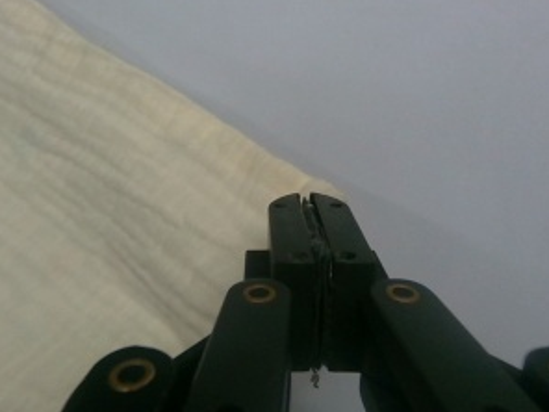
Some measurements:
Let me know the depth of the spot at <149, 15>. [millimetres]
Its depth is about 223 millimetres.
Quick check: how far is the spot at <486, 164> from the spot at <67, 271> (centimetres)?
Straight line: 16.8 centimetres.
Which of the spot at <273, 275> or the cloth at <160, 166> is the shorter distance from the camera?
The spot at <273, 275>.
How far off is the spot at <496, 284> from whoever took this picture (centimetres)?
About 13.9 centimetres.
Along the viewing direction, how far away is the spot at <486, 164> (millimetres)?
Depth: 161 millimetres.
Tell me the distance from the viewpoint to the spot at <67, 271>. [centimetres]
Maybe 14.9 centimetres.
